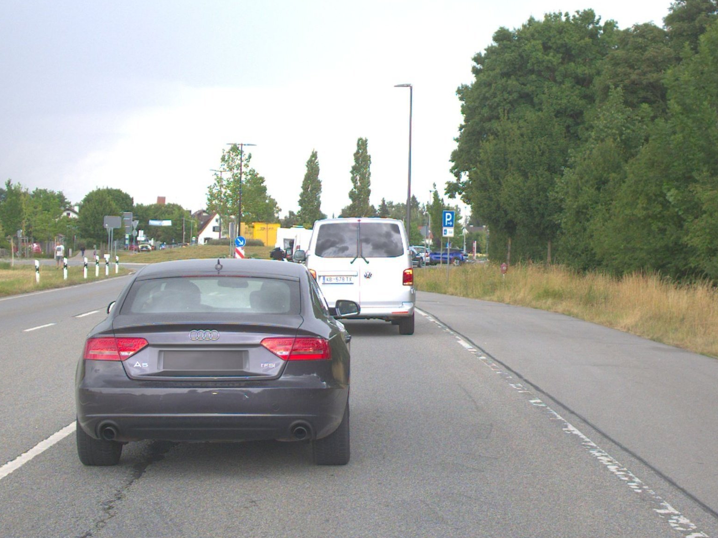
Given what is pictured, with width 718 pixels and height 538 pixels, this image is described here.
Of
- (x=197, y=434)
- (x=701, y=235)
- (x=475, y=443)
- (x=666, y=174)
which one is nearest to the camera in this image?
(x=197, y=434)

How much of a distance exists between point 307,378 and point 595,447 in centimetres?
316

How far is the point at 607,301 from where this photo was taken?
40.5 meters

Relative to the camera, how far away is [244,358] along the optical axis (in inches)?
390

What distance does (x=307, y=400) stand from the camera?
32.0ft

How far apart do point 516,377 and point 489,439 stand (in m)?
5.81

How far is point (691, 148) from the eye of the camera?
1681 inches

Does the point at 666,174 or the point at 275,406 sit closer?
the point at 275,406

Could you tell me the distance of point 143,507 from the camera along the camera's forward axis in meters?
9.28

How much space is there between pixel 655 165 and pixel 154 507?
134ft

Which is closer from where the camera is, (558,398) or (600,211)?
(558,398)

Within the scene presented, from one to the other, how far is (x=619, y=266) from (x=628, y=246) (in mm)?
2349

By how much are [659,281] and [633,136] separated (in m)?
18.7

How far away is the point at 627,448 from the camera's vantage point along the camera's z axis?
12.0 metres

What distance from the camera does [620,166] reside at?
55.1m

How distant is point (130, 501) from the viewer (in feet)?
31.2

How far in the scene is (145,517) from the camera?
895 centimetres

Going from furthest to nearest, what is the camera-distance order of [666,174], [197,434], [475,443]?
[666,174]
[475,443]
[197,434]

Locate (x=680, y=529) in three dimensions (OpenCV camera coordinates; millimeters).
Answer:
(1731, 1395, 8600)

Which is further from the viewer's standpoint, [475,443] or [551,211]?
[551,211]

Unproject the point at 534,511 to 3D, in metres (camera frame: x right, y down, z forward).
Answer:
(1.01, 1.39, 9.16)

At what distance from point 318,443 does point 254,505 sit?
0.83 meters

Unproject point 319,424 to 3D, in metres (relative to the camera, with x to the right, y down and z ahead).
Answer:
(-0.24, 0.95, 9.78)
